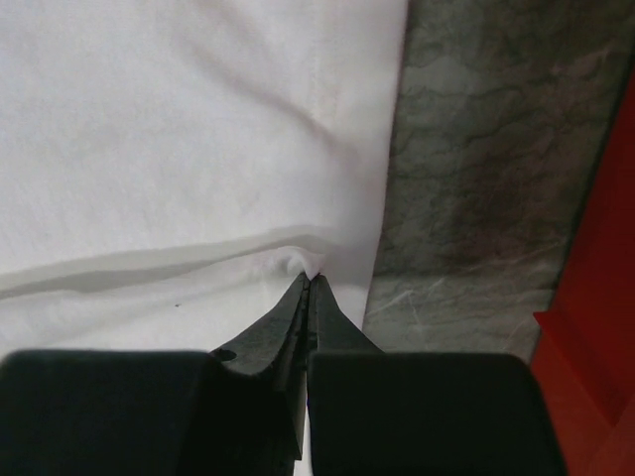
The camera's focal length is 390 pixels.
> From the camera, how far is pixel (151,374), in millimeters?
33
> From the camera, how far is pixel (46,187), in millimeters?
137
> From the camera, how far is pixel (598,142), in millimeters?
131
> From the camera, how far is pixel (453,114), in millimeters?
126
